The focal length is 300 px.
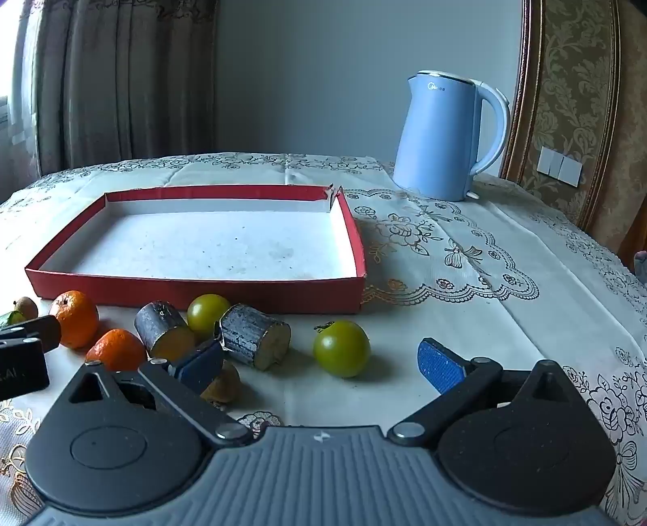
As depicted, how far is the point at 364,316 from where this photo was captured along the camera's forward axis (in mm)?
236

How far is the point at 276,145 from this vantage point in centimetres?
122.0

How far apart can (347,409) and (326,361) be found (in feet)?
0.105

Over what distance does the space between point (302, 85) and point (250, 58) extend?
27.8 cm

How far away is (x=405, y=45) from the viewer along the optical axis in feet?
2.932

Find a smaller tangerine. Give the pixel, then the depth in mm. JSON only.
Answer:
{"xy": [117, 350], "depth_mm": 134}

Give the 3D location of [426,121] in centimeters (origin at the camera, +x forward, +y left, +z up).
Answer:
(45.8, -18.2, 25.8)

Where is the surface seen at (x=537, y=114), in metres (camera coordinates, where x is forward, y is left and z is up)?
(0.688, -0.690, 0.497)

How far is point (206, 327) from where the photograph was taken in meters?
0.180

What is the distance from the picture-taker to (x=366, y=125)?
1103 mm

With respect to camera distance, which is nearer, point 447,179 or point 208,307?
point 208,307

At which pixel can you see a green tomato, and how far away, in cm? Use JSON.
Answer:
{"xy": [342, 348], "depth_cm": 17.3}

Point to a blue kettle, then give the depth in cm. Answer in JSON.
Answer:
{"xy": [445, 138], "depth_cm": 45.3}

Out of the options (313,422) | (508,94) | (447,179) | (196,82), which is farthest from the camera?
(196,82)

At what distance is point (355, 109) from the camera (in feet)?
3.540

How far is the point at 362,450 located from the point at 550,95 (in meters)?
1.099

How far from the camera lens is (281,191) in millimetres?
363

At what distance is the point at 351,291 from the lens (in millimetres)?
221

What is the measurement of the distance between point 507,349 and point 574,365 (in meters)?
0.081

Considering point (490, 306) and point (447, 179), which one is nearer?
point (490, 306)
